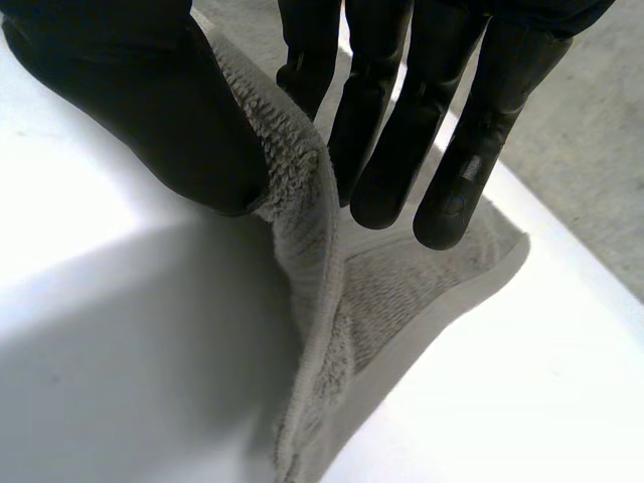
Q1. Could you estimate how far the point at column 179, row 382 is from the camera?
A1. 138 millimeters

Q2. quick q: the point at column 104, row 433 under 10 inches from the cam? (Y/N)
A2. Y

